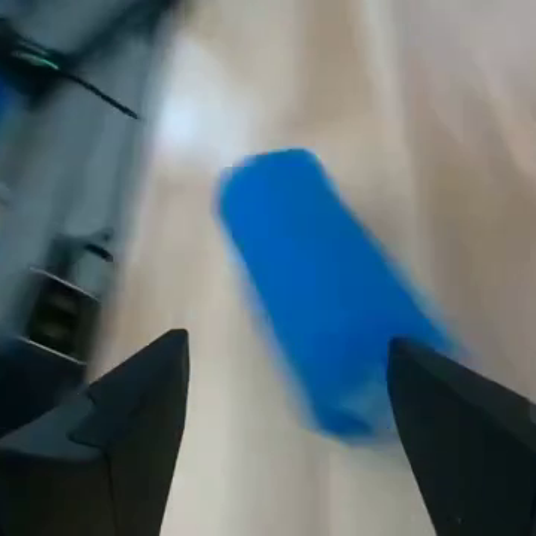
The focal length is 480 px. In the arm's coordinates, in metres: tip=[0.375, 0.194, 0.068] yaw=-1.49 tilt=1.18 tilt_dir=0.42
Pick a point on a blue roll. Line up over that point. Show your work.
Blue roll: pixel (338, 298)
Spot straight below the gripper: (364, 401)
Gap right in the image ≈ 0.000 m
Gap up in the image ≈ 0.031 m
Image right, in the arm's axes = (cos(yaw), sin(yaw)) = (cos(-1.49), sin(-1.49)) = (0.081, -0.997)
Image up, in the arm's axes = (-sin(yaw), cos(yaw)) = (0.997, 0.081)
Move = gap right × image right + gap up × image up = 0.000 × (0.081, -0.997) + 0.031 × (0.997, 0.081) = (0.031, 0.003) m
New position = tip + move = (0.375, 0.194) + (0.031, 0.003) = (0.406, 0.197) m
Distance to move = √(0.031² + 0.003²) = 0.031 m
Lined up before the move (within 0.02 m)? 0.031 ≥ 0.02, so no
